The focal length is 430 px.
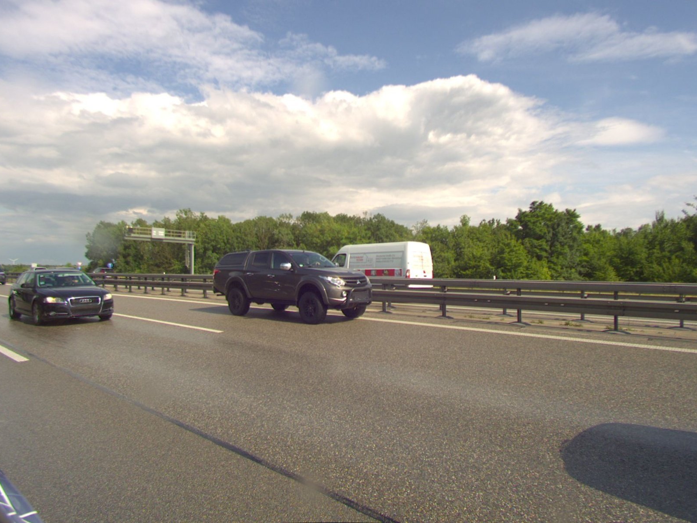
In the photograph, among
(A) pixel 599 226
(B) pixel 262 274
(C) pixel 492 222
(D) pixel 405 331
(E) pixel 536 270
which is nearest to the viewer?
(D) pixel 405 331

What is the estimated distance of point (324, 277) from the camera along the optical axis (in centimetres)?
1085

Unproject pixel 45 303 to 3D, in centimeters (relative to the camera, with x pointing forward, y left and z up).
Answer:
(1084, 771, -104)

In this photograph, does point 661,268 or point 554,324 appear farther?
point 661,268

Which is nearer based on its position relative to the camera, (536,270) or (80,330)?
(80,330)

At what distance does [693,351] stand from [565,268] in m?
50.9

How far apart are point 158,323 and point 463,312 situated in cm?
870

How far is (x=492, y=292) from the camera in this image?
13104 mm

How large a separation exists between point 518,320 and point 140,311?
1149cm

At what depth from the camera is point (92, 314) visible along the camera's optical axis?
1147cm

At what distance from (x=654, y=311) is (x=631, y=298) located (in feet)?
4.19

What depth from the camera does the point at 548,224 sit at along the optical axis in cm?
5730

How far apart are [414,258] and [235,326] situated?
8.63 m

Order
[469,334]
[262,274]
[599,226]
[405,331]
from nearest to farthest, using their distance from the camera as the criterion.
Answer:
[469,334] → [405,331] → [262,274] → [599,226]

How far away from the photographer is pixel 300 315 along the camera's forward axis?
1065cm

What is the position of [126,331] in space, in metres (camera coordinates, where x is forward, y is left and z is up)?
(9.60, 4.97, -1.53)

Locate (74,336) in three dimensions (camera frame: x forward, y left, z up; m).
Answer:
(9.03, 5.79, -1.53)

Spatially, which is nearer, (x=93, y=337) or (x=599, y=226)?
(x=93, y=337)

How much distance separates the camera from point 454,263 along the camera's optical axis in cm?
1587

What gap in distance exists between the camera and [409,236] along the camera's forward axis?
191ft

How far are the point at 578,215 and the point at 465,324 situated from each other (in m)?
55.4

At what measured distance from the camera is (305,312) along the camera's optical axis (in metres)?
10.7

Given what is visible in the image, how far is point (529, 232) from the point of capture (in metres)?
58.1
